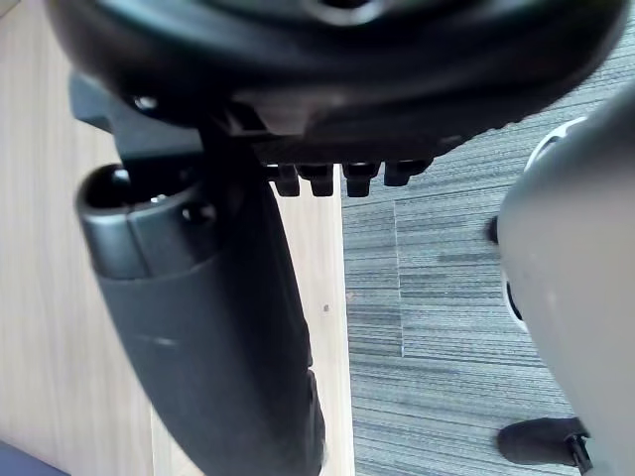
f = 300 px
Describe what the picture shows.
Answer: A close-up view of black mechanical parts fills much of the frame, with a pale wood-look surface on the left, grey striped carpet on the right and a blurry light grey rounded shape at the right edge.
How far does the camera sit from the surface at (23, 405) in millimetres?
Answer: Around 331 mm.
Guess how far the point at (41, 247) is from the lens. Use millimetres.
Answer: Around 318 mm.
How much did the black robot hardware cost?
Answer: Can't tell from the photo.
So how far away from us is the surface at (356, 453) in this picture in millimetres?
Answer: Around 641 mm.
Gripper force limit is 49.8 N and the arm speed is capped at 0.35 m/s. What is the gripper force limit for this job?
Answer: The gripper force limit is 49.8 N.
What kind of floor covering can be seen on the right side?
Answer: It is grey carpet with a fine streaky pattern.
